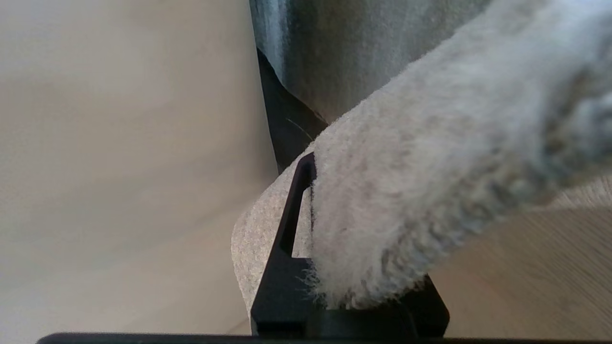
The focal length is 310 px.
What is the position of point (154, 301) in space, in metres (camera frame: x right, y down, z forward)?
(-0.195, 0.163, 0.391)

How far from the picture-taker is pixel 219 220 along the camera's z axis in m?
0.35

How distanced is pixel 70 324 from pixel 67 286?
0.09 metres

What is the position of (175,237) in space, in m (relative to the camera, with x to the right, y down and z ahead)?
(-0.144, 0.070, 0.337)

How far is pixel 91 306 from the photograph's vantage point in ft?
1.05

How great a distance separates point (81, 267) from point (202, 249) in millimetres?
122

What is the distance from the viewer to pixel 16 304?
25.6 cm

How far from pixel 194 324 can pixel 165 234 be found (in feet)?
1.00

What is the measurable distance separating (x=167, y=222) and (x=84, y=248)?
7.7cm

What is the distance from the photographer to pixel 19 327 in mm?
281

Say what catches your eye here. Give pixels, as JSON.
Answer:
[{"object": "paler backing", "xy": [253, 238]}]

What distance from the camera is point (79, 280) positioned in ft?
0.91

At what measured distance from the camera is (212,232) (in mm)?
349

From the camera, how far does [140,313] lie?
397mm

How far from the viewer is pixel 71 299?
29.3 centimetres
